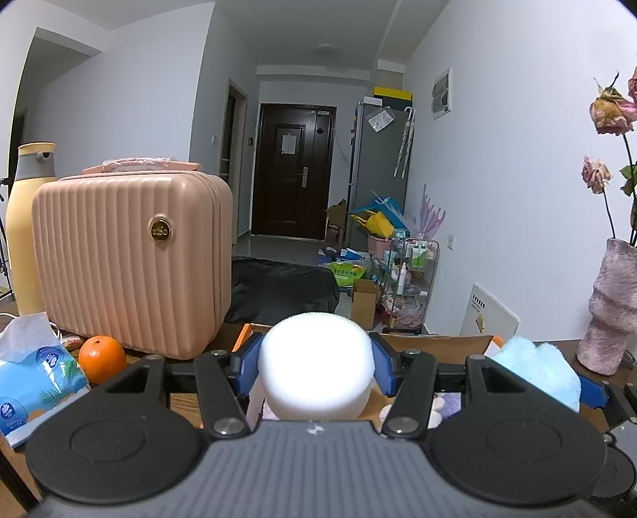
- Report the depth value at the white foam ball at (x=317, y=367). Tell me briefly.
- I'd estimate 12cm.
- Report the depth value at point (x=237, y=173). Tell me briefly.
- I'd estimate 369cm.
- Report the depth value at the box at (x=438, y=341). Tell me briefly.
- I'd estimate 35cm.
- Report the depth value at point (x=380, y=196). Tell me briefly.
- I'd estimate 279cm.
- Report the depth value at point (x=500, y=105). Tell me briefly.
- I'd estimate 107cm.
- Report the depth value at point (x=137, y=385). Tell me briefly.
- I'd estimate 8cm.
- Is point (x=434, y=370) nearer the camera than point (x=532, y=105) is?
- Yes.
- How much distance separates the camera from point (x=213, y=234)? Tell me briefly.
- The depth is 34cm.
